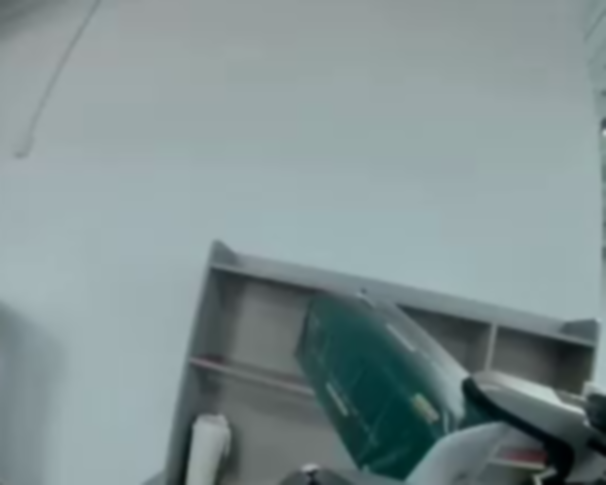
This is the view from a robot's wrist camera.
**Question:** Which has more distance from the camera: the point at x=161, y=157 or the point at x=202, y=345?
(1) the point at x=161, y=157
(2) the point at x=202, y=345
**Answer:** 1

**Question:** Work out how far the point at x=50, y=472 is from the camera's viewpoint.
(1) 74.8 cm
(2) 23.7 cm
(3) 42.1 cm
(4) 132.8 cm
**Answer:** 1

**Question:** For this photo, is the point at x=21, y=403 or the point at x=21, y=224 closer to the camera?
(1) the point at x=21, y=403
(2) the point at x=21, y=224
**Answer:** 1

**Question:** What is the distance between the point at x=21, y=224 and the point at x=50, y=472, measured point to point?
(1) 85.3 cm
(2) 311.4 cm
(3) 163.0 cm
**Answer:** 1

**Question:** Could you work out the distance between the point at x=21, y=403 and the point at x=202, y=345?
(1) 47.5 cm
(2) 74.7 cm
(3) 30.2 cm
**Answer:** 2

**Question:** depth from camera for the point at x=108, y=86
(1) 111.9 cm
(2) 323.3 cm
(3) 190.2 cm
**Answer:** 1

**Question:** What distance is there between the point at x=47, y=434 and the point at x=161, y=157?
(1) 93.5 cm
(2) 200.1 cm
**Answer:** 1

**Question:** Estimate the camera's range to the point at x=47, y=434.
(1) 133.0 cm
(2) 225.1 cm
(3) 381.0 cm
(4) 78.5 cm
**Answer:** 4

